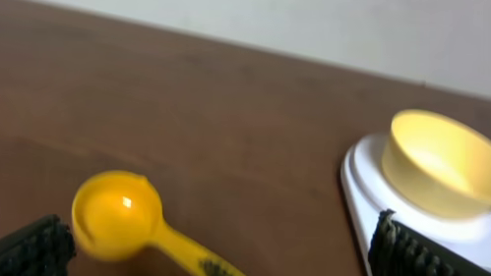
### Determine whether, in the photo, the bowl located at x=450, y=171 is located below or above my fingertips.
above

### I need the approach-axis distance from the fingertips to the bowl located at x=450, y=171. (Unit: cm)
21.0 centimeters

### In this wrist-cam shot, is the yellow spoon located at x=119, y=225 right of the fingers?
no

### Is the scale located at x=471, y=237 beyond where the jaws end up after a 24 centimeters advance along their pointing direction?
no

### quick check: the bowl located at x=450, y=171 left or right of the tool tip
right

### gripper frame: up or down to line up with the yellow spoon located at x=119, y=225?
down

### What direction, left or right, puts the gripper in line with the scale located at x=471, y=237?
right

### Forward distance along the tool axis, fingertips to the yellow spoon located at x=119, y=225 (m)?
0.121 meters

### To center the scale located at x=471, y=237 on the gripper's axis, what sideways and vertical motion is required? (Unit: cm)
22.5 centimeters to the right, 14.6 centimeters down

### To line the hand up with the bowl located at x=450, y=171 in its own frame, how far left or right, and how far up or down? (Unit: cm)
24.0 centimeters to the right, 12.1 centimeters down

